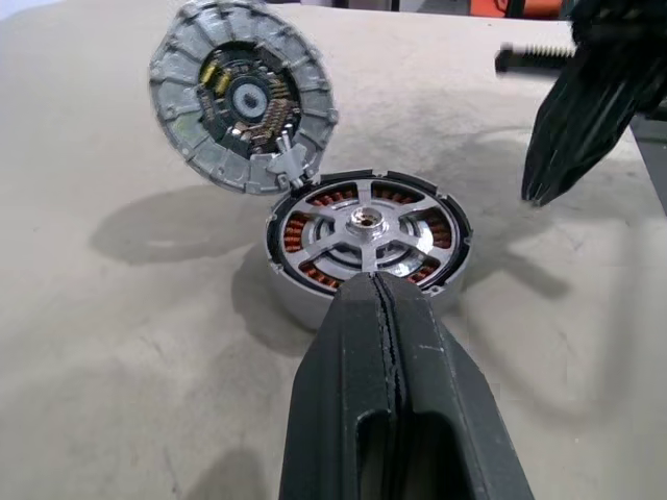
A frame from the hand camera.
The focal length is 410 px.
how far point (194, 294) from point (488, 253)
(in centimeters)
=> 15.0 cm.
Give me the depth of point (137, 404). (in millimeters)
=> 155 mm.
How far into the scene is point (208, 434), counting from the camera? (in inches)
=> 5.8 in.
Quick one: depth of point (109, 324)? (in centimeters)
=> 18.3 cm.
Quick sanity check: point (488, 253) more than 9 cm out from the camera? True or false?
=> True.
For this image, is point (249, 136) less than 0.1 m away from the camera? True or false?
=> False.
